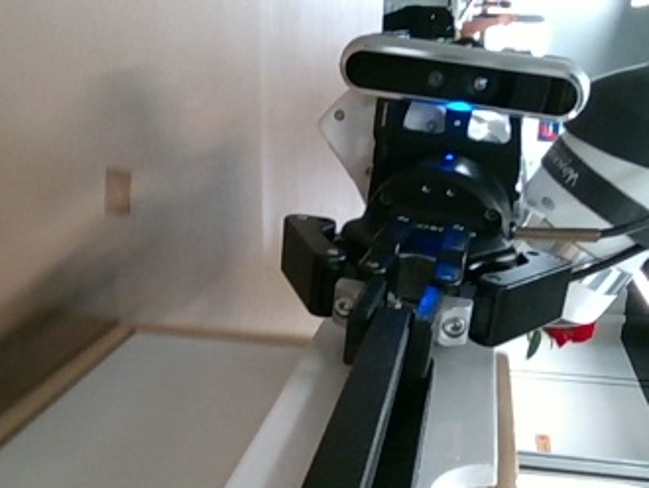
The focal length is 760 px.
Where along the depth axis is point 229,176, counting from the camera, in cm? Around 59 cm
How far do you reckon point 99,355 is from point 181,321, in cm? Around 13 cm
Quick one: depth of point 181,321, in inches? Around 20 in
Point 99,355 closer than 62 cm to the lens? Yes
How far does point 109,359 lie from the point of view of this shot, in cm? Around 38 cm
